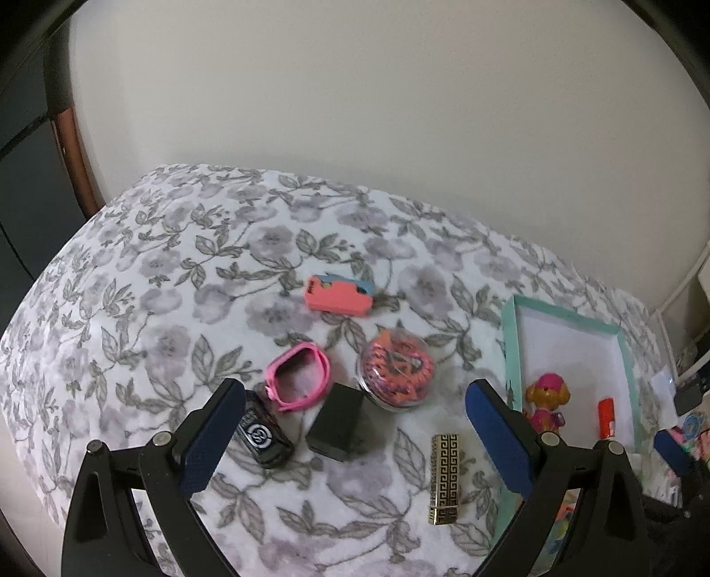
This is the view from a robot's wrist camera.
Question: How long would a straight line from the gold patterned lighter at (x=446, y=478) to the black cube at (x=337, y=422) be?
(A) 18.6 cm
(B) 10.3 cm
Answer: (B) 10.3 cm

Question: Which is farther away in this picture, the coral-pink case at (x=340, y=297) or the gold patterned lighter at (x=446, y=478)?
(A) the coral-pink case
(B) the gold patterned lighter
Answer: (A) the coral-pink case

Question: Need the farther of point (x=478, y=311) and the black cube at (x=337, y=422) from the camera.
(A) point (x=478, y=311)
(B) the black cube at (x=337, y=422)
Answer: (A) point (x=478, y=311)

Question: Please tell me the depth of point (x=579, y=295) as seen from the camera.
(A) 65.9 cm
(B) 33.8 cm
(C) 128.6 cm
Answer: (B) 33.8 cm

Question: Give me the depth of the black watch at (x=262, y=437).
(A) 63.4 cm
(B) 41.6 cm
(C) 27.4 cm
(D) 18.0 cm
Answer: (D) 18.0 cm

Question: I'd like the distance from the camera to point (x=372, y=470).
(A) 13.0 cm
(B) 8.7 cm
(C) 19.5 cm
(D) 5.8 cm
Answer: (C) 19.5 cm

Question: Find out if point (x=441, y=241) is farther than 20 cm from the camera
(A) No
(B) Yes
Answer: (B) Yes

